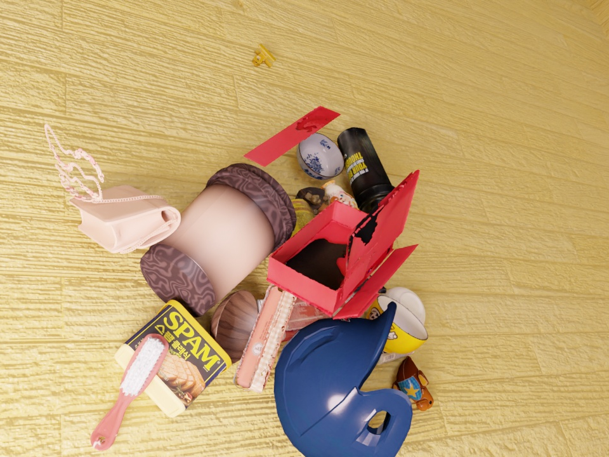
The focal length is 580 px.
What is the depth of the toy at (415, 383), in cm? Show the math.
Endpoints: (399, 365), (431, 406)
Physical span ~ 10.0 cm
Span in the image = sqrt((431 - 399)**2 + (406 - 365)**2) = 52 px
Depth = focal length * physical span / span in the image = 580 * 10.0 / 52 = 111.5 cm
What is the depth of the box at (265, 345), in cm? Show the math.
Endpoints: (284, 291), (246, 389)
Physical span ~ 16.9 cm
Span in the image = sqrt((284 - 246)**2 + (389 - 291)**2) = 105 px
Depth = focal length * physical span / span in the image = 580 * 16.9 / 105 = 93.4 cm
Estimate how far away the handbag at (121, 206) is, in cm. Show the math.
Endpoints: (44, 132), (181, 220)
Physical span ~ 23.8 cm
Span in the image = sqrt((181 - 44)**2 + (220 - 132)**2) = 163 px
Depth = focal length * physical span / span in the image = 580 * 23.8 / 163 = 84.7 cm
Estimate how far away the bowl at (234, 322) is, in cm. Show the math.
Endpoints: (250, 292), (226, 352)
Physical span ~ 10.4 cm
Span in the image = sqrt((250 - 226)**2 + (352 - 292)**2) = 65 px
Depth = focal length * physical span / span in the image = 580 * 10.4 / 65 = 92.8 cm
